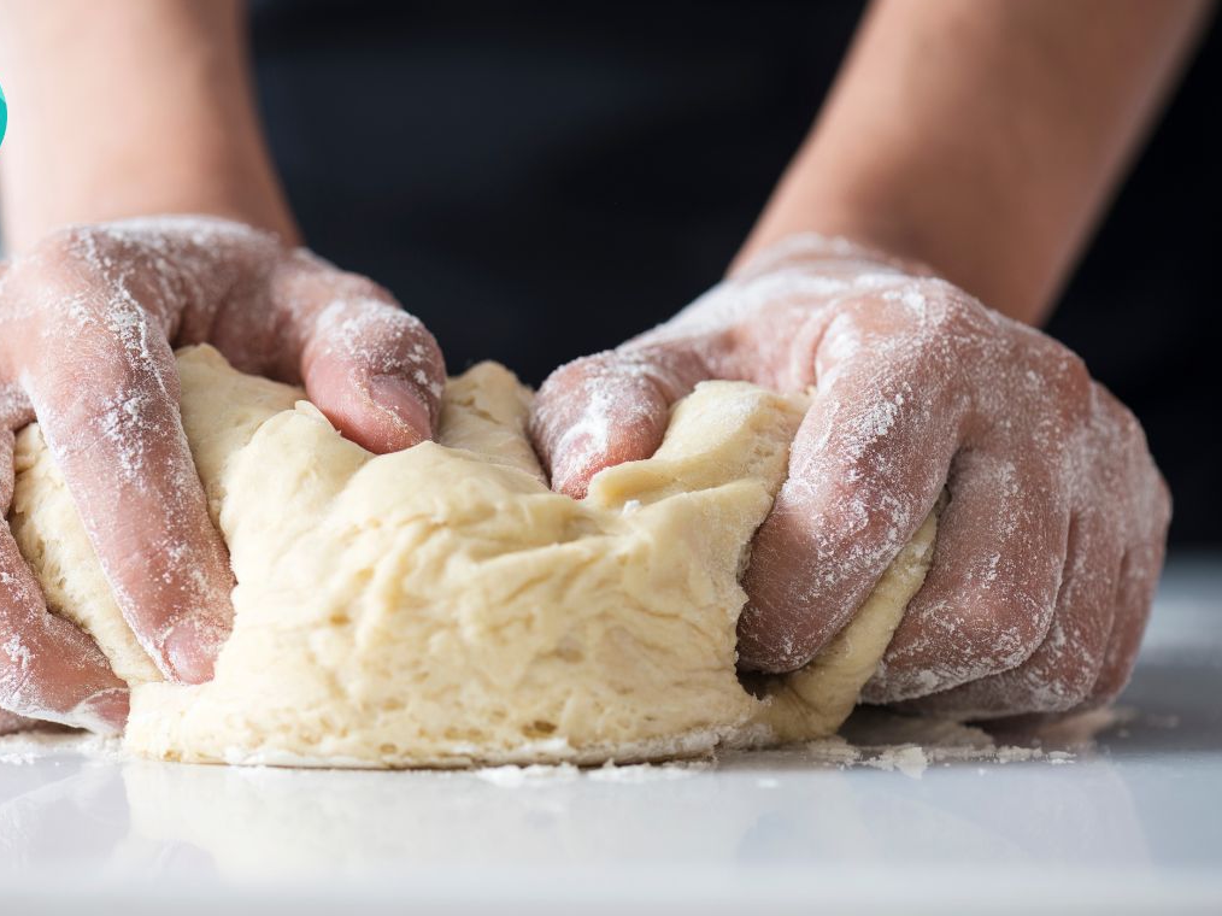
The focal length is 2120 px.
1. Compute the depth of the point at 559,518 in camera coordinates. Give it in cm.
42.6 cm.
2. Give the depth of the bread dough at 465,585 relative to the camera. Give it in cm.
41.1 cm.
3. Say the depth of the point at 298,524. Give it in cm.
42.6 cm.
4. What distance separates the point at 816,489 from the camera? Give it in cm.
44.1 cm.
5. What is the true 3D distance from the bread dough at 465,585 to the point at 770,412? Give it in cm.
9.2 cm.
